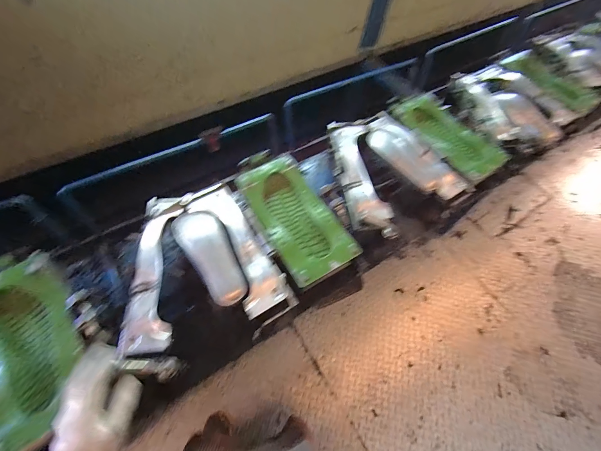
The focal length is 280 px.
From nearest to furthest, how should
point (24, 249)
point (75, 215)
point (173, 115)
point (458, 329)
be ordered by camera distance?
1. point (24, 249)
2. point (75, 215)
3. point (173, 115)
4. point (458, 329)

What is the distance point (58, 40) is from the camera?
825mm

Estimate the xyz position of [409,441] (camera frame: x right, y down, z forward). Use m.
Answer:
(0.469, 0.924, 1.187)

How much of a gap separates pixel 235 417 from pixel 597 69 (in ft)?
6.912

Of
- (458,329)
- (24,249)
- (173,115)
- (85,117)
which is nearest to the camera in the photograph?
(24,249)

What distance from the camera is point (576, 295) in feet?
5.277

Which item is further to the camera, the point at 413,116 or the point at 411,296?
the point at 411,296

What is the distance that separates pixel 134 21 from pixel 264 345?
1373 millimetres

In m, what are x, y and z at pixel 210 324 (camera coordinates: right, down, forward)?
(-0.413, 0.453, 1.269)

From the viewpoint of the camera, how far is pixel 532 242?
69.62 inches

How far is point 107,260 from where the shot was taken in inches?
30.97

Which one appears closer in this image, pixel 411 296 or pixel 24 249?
pixel 24 249

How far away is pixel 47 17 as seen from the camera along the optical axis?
2.553ft

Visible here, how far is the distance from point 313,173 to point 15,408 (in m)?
0.931

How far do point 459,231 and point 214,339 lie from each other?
1542 millimetres

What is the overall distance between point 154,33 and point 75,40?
25.5 cm

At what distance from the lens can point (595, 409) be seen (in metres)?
1.332

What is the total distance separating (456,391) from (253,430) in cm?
93.9

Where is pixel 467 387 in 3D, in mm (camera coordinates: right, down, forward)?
(783, 759, 1298)

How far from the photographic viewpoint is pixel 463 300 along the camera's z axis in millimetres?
1521

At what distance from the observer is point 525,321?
1476mm

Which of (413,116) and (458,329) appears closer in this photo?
(413,116)

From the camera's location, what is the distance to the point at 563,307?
1.598 metres
